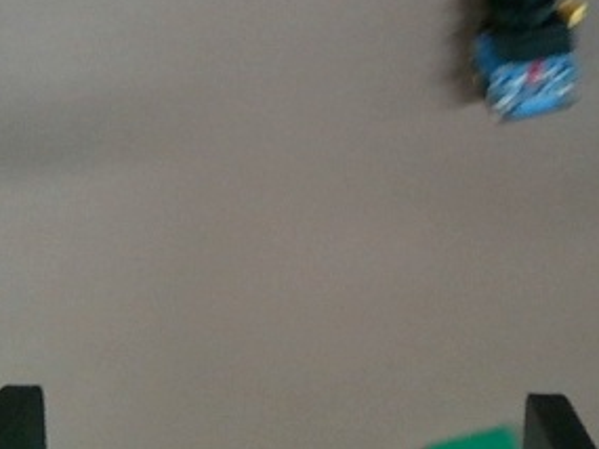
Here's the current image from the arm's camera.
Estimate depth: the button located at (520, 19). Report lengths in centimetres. 31.1cm.
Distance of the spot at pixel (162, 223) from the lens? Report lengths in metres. 0.373m.
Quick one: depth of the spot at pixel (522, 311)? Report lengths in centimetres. 42.7cm.
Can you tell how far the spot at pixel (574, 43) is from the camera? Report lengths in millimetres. 345mm.
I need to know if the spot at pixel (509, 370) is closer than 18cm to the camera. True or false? False.
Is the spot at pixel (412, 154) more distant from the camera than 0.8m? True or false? False.
